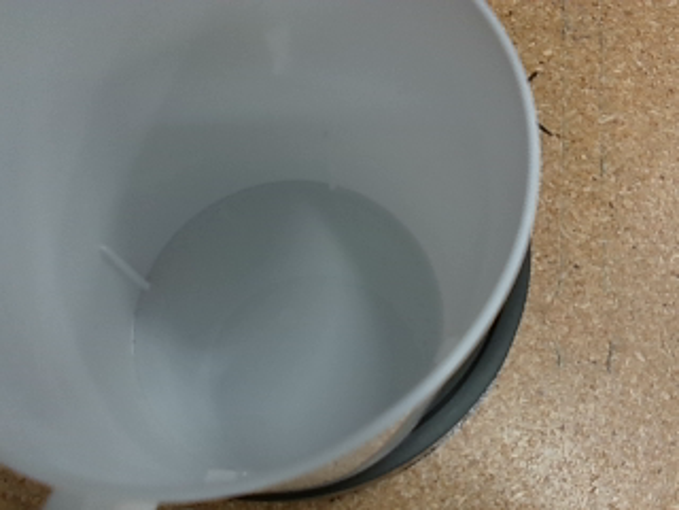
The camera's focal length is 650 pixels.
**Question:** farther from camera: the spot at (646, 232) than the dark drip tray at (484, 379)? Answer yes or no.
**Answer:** yes

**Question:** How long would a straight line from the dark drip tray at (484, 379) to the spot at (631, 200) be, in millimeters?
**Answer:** 79 mm

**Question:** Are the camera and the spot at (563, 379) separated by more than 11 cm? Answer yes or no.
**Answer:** yes

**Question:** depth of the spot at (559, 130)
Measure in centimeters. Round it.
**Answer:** 20 cm

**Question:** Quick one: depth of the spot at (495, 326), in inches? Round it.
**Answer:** 6 in

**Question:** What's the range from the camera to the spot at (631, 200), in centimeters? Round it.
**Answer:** 19 cm

